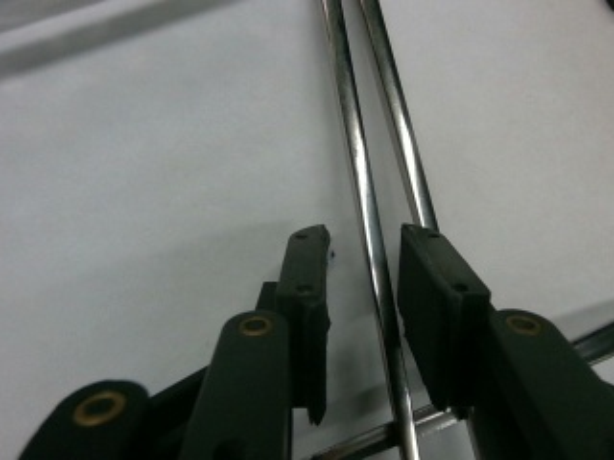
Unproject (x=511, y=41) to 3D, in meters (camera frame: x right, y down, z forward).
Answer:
(0.067, -0.062, 0.133)

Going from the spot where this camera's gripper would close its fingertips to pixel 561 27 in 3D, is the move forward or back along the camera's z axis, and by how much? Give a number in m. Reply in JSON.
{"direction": "forward", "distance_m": 0.024}

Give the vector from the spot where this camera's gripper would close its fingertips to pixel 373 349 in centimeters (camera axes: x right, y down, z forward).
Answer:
(0.2, 2.4, -0.5)

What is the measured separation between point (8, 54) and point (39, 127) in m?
0.022

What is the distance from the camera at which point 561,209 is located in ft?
0.407

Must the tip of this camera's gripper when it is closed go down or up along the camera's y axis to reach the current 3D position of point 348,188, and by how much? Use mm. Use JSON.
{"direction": "up", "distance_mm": 19}

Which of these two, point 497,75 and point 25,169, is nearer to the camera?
point 25,169

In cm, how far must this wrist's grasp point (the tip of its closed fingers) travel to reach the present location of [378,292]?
1.2

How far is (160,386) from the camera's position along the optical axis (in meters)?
0.103

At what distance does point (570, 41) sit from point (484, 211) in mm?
71

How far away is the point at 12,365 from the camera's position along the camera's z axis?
0.100m

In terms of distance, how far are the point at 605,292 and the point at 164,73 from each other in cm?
14.5

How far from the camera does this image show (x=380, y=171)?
0.392 ft

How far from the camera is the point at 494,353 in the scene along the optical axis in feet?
0.208

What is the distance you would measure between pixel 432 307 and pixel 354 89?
7.4 centimetres

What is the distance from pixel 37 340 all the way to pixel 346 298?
0.075 metres

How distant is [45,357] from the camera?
101 millimetres

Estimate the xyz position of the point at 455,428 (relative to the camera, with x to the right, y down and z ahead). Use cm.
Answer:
(3.8, 5.0, 10.3)

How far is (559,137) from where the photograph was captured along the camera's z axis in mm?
129

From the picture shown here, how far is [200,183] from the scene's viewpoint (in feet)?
0.370

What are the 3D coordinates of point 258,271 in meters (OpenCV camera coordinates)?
(-0.013, 0.011, 0.110)

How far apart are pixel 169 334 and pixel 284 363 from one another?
0.184 feet

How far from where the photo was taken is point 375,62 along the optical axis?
0.126m
